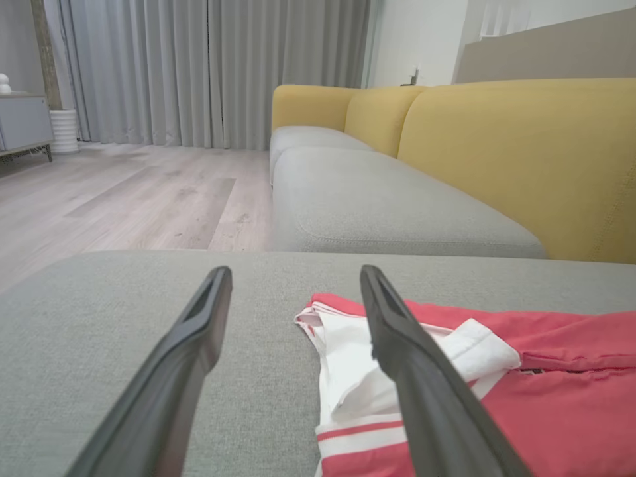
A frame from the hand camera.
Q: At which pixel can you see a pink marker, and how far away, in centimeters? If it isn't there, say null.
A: null
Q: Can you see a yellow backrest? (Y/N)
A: Y
